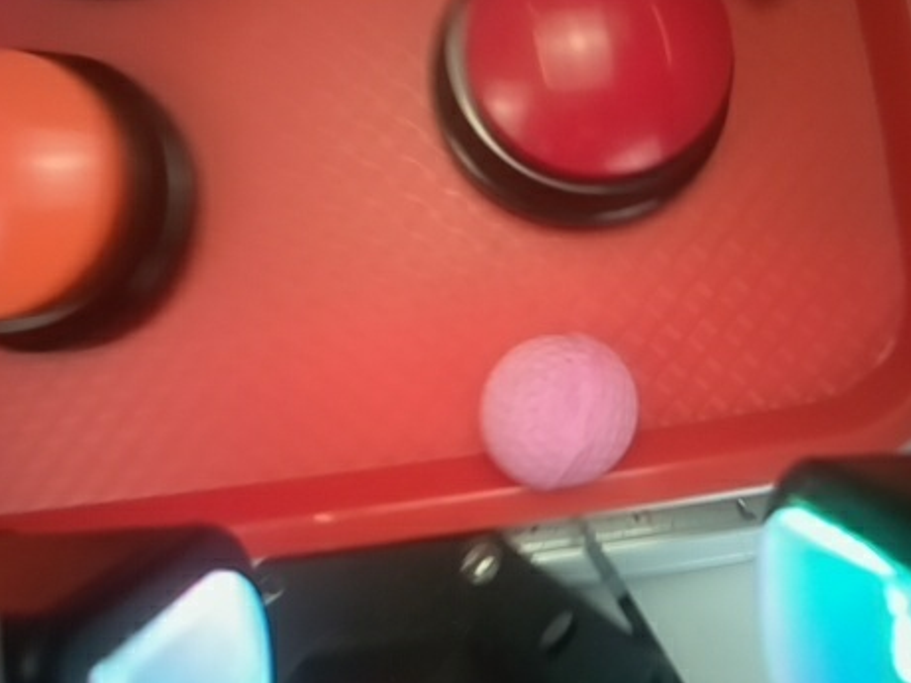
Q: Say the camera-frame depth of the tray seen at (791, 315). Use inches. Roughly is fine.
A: 8 in
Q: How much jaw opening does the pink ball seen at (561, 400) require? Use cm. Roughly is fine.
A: 4 cm
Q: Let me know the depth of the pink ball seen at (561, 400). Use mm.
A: 160 mm
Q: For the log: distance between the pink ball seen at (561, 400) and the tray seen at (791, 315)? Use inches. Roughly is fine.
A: 4 in
